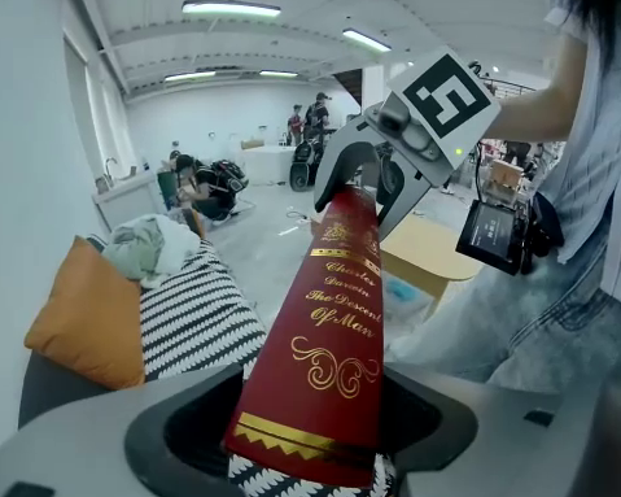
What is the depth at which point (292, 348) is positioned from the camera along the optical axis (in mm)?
79

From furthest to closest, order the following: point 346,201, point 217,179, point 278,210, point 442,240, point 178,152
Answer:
point 178,152 > point 278,210 > point 217,179 > point 442,240 > point 346,201

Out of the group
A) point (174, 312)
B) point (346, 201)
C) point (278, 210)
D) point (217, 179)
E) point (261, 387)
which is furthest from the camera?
point (278, 210)

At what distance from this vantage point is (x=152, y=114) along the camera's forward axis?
11.164 feet

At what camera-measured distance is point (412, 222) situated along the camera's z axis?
111.6 centimetres

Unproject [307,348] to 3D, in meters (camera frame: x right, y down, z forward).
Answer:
(-0.001, 0.043, 0.078)

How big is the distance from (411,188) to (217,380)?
21.4 centimetres

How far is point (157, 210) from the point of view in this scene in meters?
1.30

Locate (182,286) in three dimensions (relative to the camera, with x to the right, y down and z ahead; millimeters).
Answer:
(-575, 160, 771)

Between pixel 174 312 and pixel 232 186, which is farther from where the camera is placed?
pixel 232 186

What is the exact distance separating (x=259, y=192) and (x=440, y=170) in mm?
3119

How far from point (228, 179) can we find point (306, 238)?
3.686 ft

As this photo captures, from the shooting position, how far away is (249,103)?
14.964 ft

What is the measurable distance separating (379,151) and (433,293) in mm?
854

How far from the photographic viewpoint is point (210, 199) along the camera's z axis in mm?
2018

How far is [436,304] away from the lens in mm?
826

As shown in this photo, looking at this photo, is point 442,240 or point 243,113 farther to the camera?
point 243,113

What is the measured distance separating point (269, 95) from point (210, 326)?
20.076 ft

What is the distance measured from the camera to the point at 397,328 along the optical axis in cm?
106.8

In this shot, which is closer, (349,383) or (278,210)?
(349,383)

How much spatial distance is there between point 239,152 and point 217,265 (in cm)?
517.2

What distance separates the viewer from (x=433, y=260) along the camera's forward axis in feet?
2.70

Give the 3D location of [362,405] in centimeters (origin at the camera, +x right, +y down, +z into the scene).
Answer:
(2.1, 6.2, 6.3)
